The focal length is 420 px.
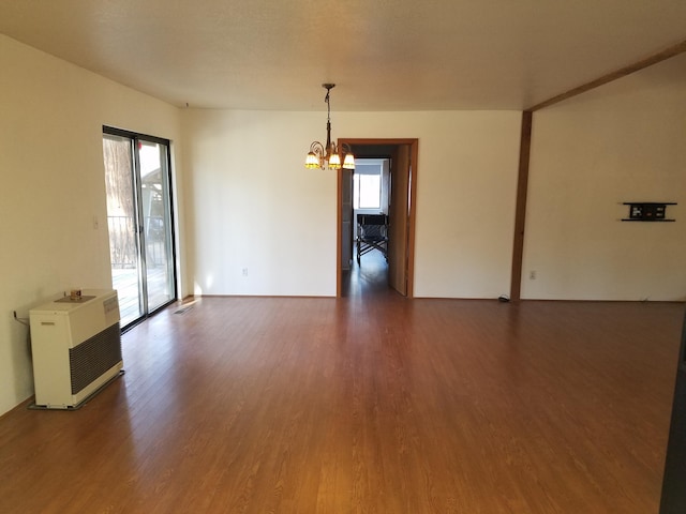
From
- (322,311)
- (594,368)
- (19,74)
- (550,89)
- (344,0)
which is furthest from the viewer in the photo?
(322,311)

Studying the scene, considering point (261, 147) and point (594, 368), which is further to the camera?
point (261, 147)

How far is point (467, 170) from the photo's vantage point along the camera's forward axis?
17.9ft

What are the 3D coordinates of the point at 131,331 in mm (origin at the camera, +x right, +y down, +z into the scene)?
(-2182, 768, 4324)

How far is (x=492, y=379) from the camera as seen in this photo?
327 centimetres

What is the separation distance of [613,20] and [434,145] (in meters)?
2.98

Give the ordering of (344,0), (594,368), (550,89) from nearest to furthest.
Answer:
(344,0) < (594,368) < (550,89)

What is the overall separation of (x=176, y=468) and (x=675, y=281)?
630cm

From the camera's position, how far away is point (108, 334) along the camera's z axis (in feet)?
10.3

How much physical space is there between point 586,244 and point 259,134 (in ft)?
14.8

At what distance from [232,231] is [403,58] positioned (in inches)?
131

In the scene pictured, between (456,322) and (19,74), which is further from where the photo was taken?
(456,322)

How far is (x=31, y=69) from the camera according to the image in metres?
2.91

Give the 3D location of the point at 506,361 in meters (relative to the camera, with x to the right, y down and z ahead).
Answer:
(1.42, 0.90, 3.63)

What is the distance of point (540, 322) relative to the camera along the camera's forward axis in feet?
15.5

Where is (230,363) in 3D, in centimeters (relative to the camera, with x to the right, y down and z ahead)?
(-94, 90, 353)

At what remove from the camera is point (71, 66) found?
333 centimetres

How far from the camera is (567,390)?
311cm

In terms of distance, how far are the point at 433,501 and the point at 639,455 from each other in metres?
1.27

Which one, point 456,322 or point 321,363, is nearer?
point 321,363

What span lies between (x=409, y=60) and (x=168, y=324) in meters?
3.54

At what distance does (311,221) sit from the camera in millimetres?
5574

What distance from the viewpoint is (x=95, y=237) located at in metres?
3.64
